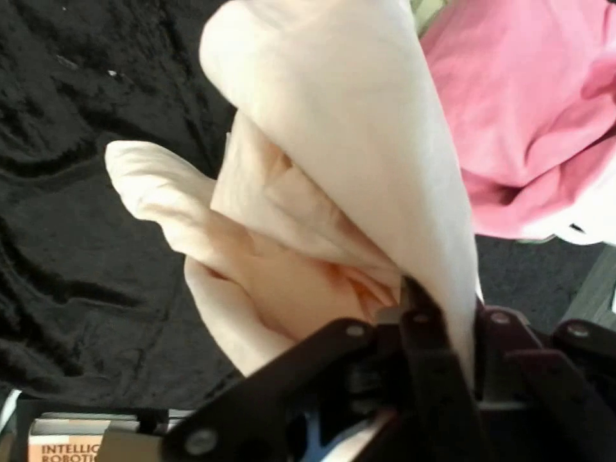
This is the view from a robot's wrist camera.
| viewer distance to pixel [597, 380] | 0.108 metres |
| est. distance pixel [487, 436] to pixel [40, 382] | 0.474 metres |
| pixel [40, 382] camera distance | 0.452 metres |
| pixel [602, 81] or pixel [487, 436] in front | Pixel [487, 436] |
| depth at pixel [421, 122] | 0.151 metres |
